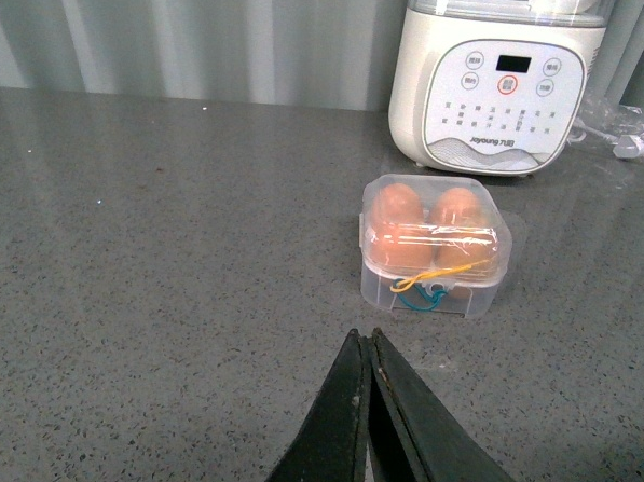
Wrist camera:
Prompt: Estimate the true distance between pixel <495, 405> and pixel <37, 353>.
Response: ~27.8 cm.

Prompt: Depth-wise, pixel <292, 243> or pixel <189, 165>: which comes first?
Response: Pixel <292, 243>.

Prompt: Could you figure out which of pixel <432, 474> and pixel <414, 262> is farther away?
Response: Pixel <414, 262>.

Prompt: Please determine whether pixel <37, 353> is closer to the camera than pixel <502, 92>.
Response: Yes.

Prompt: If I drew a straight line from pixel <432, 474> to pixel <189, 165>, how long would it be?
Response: ~49.4 cm.

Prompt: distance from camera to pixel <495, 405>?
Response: ~24.6 cm.

